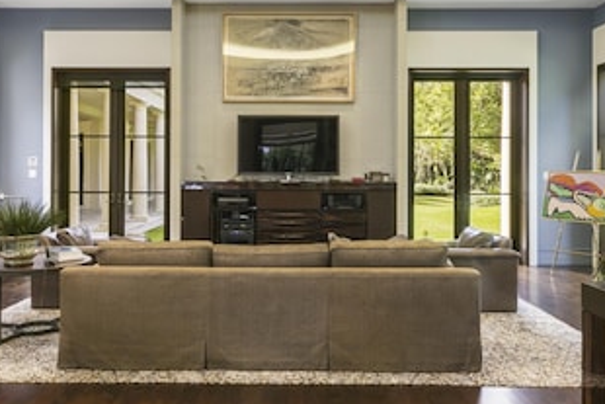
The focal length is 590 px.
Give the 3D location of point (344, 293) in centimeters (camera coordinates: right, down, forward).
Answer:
(27, 60, 397)

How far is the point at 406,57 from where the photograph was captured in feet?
26.8

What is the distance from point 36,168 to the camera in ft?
27.7

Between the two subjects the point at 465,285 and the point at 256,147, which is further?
the point at 256,147

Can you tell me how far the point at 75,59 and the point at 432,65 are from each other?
5166 millimetres

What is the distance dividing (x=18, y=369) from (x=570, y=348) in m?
4.00

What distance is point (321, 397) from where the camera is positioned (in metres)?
3.61

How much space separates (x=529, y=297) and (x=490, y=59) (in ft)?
12.0

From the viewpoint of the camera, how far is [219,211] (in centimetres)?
803

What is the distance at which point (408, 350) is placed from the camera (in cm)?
401

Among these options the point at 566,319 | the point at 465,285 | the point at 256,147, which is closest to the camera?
the point at 465,285

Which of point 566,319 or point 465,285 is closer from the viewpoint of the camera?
point 465,285

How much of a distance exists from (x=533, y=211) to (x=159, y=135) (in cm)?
554

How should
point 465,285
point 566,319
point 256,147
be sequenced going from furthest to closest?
1. point 256,147
2. point 566,319
3. point 465,285

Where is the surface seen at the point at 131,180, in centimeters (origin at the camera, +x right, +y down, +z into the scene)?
(-257, -34, 874)

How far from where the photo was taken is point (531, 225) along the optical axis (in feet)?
27.7

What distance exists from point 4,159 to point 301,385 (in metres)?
6.61

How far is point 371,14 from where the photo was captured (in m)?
8.25

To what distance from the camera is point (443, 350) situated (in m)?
4.01

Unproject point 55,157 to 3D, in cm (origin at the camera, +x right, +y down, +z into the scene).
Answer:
(-364, -67, 852)

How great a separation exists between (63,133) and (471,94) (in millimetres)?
6045

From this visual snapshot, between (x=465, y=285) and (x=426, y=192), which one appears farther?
(x=426, y=192)

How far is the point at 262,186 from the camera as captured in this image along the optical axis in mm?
7932
